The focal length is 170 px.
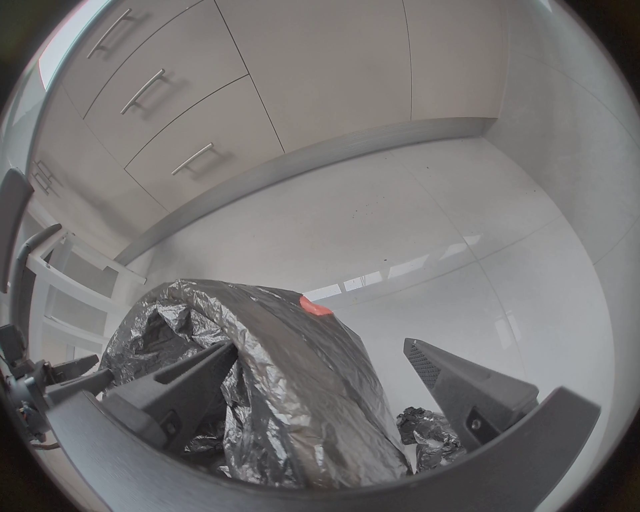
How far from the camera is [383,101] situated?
1.136ft

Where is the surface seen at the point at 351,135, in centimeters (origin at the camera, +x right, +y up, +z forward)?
(9.5, 36.2, 45.0)

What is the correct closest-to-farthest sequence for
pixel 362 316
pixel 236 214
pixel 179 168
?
1. pixel 362 316
2. pixel 179 168
3. pixel 236 214

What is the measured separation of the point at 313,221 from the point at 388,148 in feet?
1.307

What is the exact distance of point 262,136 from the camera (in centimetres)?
38.2

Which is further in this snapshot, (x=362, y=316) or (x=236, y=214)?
(x=236, y=214)

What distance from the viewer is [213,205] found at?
1.910ft

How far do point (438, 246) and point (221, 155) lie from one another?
58.3 centimetres

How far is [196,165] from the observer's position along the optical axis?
1.286ft

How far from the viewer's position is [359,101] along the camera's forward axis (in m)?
0.344

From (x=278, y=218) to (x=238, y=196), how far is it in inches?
9.62

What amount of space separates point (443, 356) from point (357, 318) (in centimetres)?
24.1

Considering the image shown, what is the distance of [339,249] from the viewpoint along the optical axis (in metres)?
0.371

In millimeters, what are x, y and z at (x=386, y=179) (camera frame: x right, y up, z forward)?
(190, 218, 448)

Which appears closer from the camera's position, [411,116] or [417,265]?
[417,265]

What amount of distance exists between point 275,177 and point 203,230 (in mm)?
330

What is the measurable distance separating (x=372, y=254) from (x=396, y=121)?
40.9 centimetres

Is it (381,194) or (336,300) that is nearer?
(336,300)

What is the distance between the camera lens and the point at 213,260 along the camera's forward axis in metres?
0.460

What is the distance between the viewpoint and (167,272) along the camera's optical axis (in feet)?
1.666

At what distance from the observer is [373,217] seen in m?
0.392

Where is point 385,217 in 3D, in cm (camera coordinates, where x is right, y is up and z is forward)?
(15.3, 9.0, 38.4)

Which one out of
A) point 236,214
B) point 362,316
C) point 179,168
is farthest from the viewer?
point 236,214
